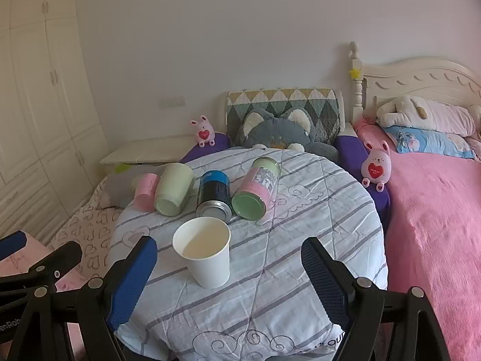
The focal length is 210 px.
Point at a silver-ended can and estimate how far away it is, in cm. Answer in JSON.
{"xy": [213, 196], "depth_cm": 37.5}
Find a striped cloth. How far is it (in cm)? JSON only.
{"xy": [267, 315], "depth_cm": 22.7}
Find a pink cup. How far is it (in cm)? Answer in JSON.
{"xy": [144, 196], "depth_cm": 44.2}
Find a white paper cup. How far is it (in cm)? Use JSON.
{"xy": [202, 240], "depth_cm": 26.1}
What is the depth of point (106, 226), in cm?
113.0
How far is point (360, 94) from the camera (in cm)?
102.7
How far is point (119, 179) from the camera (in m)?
1.300
